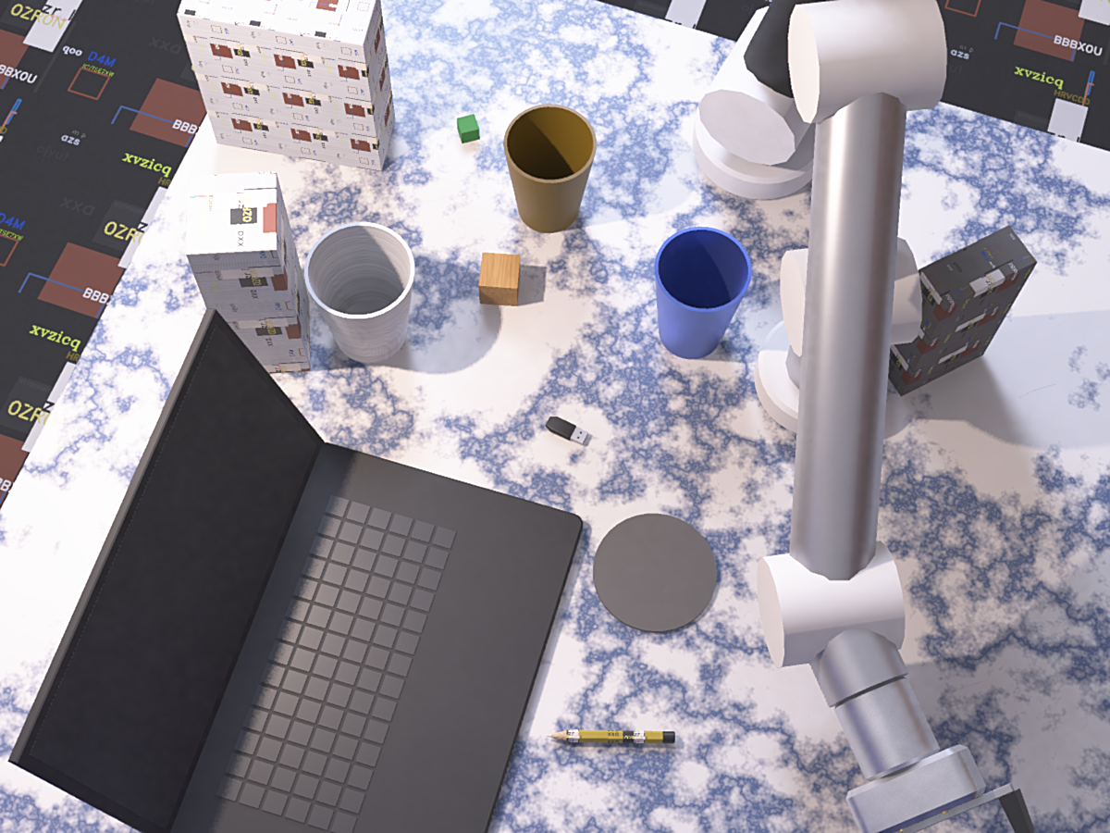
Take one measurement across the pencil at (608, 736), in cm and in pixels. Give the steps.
True span ≈ 10.0 cm
Edge pixels: (549, 736), (674, 736)
Apparent span = 674 - 549 = 125 px
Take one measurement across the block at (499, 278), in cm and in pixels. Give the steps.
True span ≈ 4.5 cm
Edge pixels: (497, 305), (501, 254)
Apparent span = √((501 - 497)² + (305 - 254)²) = 51 px
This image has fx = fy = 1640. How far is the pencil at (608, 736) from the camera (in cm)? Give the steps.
Depth = focal length × true span / apparent span = 1640 × 10.0 / 125 = 131.2 cm
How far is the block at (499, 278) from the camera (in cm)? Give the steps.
Depth = focal length × true span / apparent span = 1640 × 4.5 / 51 = 144.7 cm
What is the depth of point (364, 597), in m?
1.346
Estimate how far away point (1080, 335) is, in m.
1.471
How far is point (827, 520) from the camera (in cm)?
119.6
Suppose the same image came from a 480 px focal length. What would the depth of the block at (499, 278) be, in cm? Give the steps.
Depth = focal length × true span / apparent span = 480 × 4.5 / 51 = 42.4 cm
